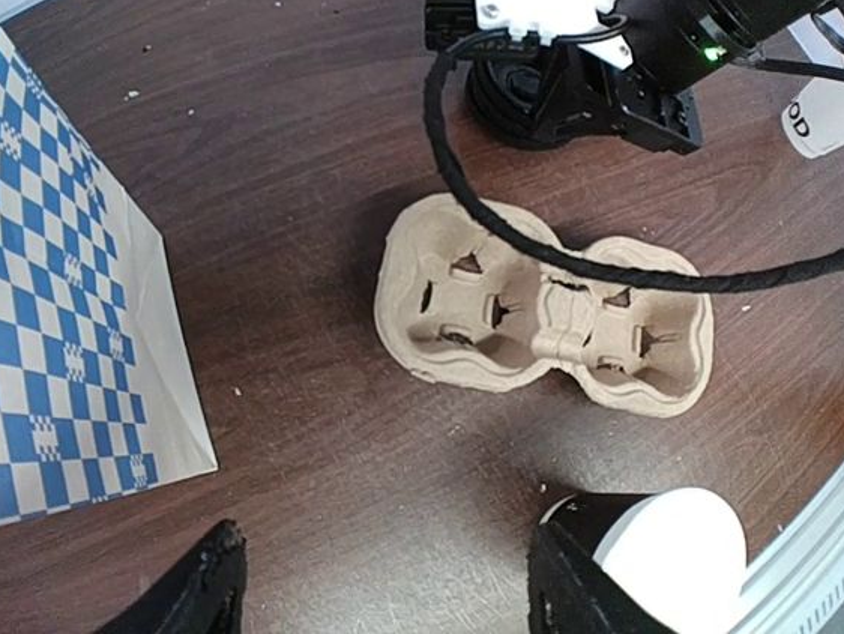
Q1. Before grasping the checked bag at pixel (x=9, y=289), should you move the gripper right? (Y/N)
A1. N.

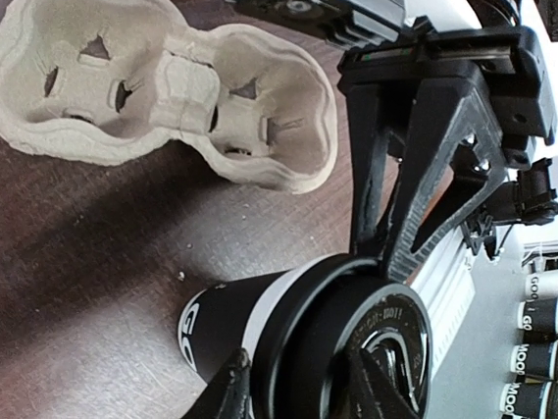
Q2. Before grasping the lid at pixel (x=352, y=341), should you move the gripper right? (Y/N)
A2. Y.

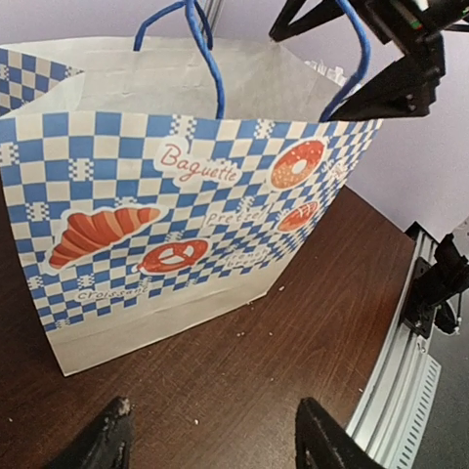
Q3. Before grasping the bag at pixel (x=173, y=220), should you move the gripper right? (Y/N)
A3. N.

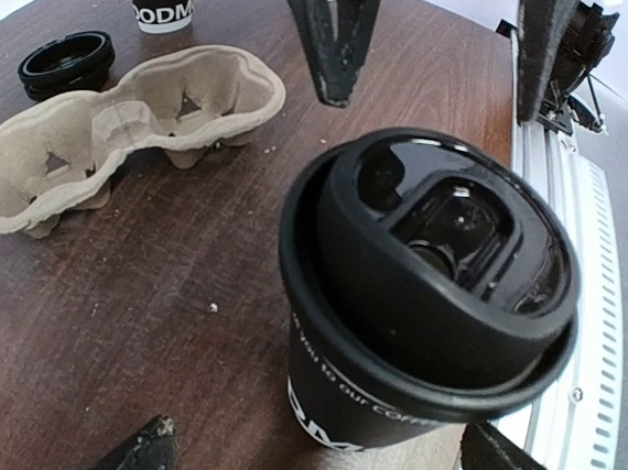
Q4. Before grasping the two-pocket cardboard carrier at pixel (x=119, y=118), should you move the gripper right? (Y/N)
A4. N.

